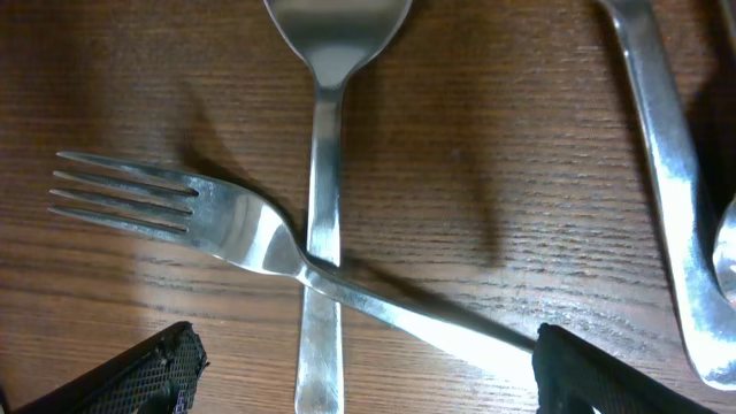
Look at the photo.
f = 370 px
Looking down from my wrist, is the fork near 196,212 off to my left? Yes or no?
Yes
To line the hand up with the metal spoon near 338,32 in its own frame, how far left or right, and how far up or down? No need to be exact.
Left 1 centimeter, up 7 centimeters
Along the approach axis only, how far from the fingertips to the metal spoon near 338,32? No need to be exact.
Roughly 4 centimeters
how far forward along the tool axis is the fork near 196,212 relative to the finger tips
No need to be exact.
Roughly 4 centimeters
